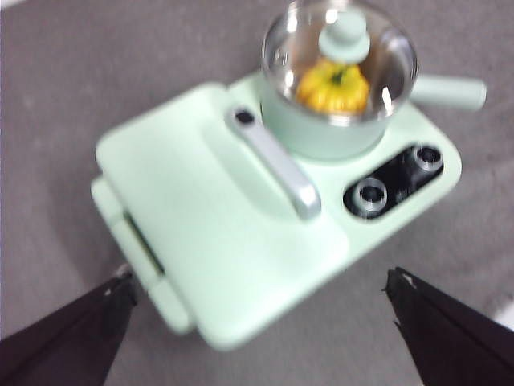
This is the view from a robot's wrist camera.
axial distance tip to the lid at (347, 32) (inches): 10
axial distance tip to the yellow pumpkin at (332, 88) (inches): 12
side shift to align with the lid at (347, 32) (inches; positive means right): +3
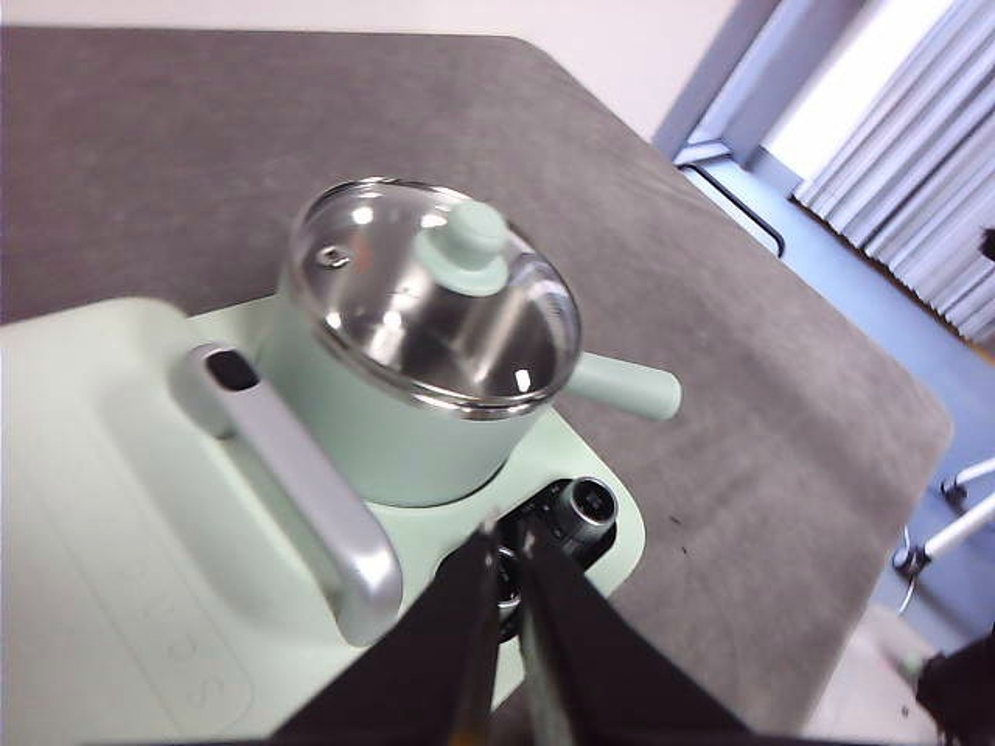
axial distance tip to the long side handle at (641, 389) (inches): 11
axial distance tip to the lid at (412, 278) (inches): 9
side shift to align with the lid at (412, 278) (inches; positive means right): -2
